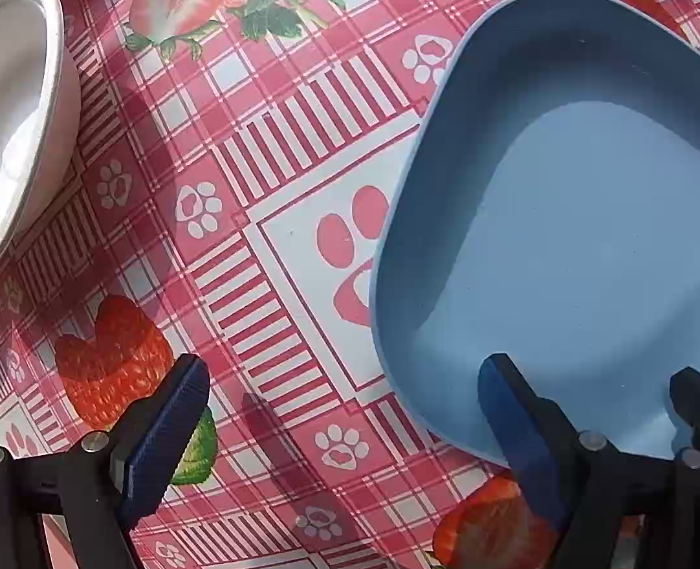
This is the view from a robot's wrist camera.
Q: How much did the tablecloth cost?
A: I can't tell the tablecloth's price from the photo.
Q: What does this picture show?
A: A robot gripper's fingers are over a table covering patterned with strawberries, checks and paw prints, with an empty blue dish on the right and part of a pale container at the upper left.
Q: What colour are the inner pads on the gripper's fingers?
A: The pads are dark blue.
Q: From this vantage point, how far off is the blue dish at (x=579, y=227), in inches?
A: around 4.7 inches
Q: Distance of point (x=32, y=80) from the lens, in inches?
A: around 5.0 inches
